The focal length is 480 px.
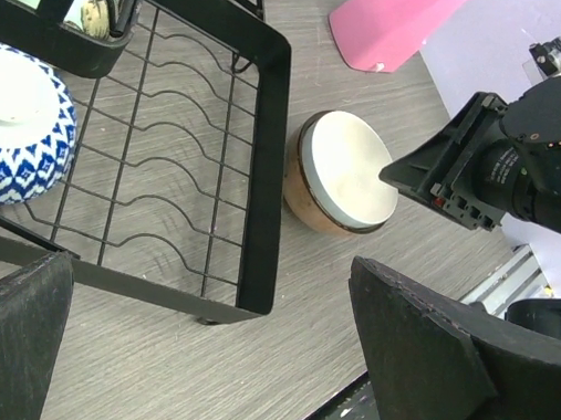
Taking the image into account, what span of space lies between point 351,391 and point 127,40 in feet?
1.454

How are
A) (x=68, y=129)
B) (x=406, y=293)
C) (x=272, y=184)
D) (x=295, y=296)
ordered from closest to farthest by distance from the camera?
(x=406, y=293) → (x=68, y=129) → (x=272, y=184) → (x=295, y=296)

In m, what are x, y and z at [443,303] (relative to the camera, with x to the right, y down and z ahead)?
(0.033, 0.020, 0.105)

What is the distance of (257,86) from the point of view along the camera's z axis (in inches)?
20.03

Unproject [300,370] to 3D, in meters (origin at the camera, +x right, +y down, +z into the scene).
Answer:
(0.017, 0.151, 0.454)

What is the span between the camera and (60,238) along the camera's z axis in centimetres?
33.6

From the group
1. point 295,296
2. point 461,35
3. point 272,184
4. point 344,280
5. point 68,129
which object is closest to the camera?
point 68,129

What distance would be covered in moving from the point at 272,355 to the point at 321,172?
171 mm

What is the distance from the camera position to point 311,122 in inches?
18.49

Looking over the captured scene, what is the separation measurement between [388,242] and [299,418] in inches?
9.69

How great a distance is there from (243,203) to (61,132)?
19.4cm

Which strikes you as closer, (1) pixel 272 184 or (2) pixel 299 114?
(1) pixel 272 184

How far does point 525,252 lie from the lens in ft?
2.634

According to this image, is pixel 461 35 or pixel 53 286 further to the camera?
pixel 461 35

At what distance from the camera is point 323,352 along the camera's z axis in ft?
1.572

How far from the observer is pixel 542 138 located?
29.4 centimetres

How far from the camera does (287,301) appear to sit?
46.9 cm

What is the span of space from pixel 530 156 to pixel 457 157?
0.359 feet

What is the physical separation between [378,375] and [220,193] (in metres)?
0.333

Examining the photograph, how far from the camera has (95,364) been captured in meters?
0.334

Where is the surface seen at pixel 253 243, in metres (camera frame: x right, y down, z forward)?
(-0.024, 0.029, 0.413)

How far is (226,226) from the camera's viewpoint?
0.438 metres

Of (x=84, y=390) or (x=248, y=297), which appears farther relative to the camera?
(x=248, y=297)
